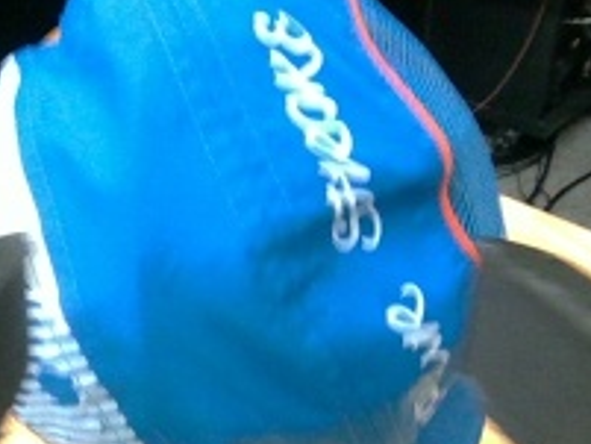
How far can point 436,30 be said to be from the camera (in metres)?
1.553

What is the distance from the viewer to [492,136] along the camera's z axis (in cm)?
176.5

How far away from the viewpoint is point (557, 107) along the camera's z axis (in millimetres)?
1753

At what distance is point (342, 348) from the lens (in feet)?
0.424

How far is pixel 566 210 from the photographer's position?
5.176 feet

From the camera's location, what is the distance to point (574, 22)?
5.517 feet

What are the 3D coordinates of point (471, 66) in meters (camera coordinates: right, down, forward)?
(0.391, -0.355, 1.566)

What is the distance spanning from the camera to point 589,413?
0.078m

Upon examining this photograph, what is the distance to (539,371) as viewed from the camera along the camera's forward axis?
8.6 centimetres

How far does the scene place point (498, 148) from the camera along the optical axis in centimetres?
176.6
